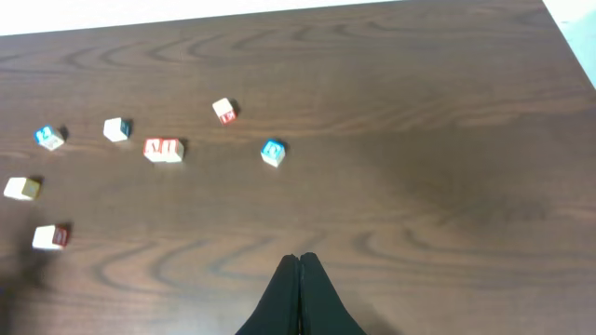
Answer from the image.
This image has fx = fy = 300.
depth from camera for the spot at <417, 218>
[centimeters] 48.1
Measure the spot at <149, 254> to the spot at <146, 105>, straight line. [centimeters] 30.2
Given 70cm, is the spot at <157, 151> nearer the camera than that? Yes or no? yes
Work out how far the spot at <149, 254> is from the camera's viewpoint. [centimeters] 48.8
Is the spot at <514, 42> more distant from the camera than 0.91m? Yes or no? no
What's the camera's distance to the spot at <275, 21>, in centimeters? 68.5
